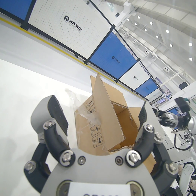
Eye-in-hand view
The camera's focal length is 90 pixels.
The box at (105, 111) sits 0.282 meters from the camera.
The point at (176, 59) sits 5.251 meters from the camera.
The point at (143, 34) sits 5.938 meters from the camera.
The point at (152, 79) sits 3.825 meters from the camera.
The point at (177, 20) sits 3.672 meters from the camera.
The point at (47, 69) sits 1.436 meters from the camera.
